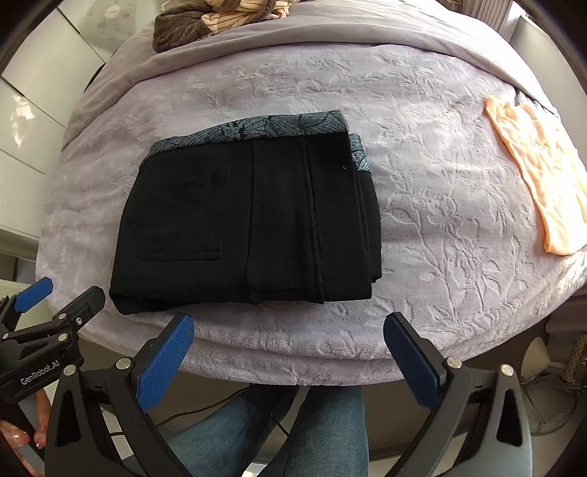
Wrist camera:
- Point to any pants, then give the depth in centimetres. Not visible? Then just say skip.
- (249, 224), 20.0 cm
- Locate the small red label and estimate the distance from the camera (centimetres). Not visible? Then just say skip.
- skip
- Is the bed @ (433, 206) more remote from the camera than the surface at (246, 401)? True or false? Not visible? Then just say skip.
- False
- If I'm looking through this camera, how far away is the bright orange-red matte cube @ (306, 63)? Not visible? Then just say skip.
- skip
